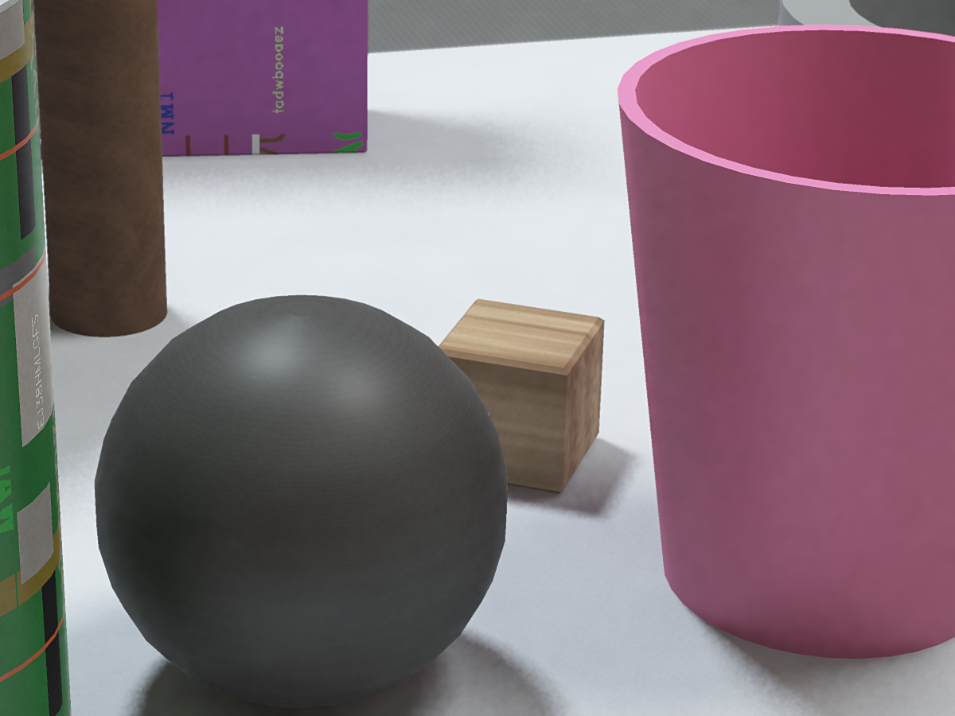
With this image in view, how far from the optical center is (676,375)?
0.416 metres

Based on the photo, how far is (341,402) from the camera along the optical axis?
1.229ft

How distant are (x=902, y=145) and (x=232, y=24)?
0.224 metres

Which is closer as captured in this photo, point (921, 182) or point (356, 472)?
point (356, 472)

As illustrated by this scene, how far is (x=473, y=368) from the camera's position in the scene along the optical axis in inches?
18.53

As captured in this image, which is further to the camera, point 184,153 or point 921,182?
point 184,153

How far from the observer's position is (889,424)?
1.309 ft

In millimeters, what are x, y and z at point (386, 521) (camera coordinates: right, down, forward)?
(-14, 24, 373)

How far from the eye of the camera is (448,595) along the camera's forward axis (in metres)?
0.384

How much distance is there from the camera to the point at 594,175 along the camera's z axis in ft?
2.072

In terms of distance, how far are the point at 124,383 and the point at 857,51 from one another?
16.8 centimetres

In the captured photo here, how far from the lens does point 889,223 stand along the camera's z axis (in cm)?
37.9

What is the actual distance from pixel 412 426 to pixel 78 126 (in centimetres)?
16.7

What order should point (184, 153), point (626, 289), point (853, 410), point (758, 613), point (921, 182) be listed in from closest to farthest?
1. point (853, 410)
2. point (758, 613)
3. point (921, 182)
4. point (626, 289)
5. point (184, 153)

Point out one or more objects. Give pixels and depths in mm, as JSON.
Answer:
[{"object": "cup", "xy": [801, 329], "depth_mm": 392}, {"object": "cube", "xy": [534, 384], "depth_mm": 468}]

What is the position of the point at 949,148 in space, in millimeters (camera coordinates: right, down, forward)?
(85, -38, 449)

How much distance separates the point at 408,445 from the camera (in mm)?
376

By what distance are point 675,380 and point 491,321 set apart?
0.247ft
